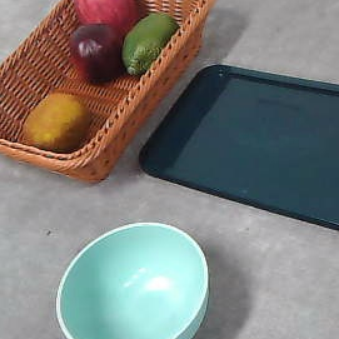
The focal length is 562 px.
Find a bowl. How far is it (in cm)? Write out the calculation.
Pixel: (132, 294)
Opposite edges: (60, 282), (207, 303)
Size in the image = √((207 − 60)² + (303 − 282)²) = 148 px
Real size ≈ 12.0 cm
Depth = focal length × real size ÷ size in the image = 562 × 12.0 ÷ 148 = 45.6 cm
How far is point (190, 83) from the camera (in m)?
0.63
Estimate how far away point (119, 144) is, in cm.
57.0
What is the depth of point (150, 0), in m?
0.68
